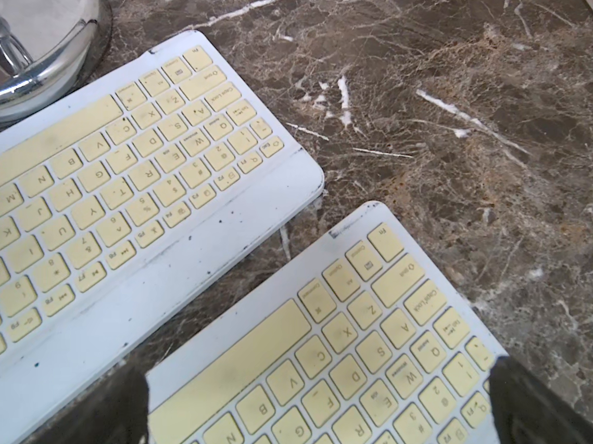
Figure out the distance from the fingertips to the wireless keyboard at 2,275. Measure in centimetres. Just the number.
18.0
